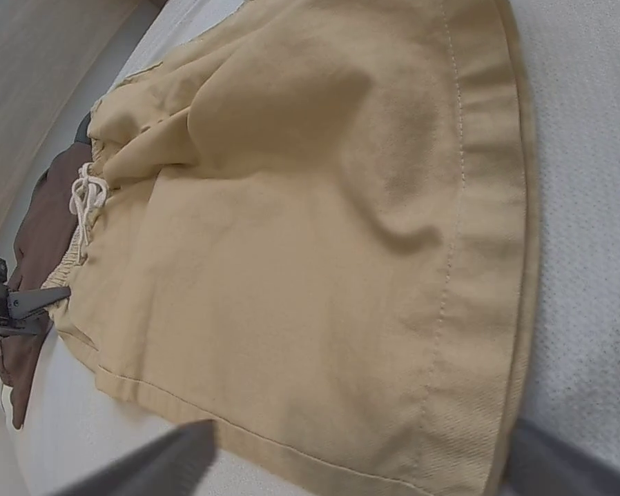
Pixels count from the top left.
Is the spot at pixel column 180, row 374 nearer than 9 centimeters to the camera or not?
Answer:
Nope.
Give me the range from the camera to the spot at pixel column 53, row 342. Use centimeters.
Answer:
Approximately 36.4 centimeters.
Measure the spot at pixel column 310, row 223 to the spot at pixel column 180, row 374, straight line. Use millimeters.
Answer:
Approximately 94 millimeters.
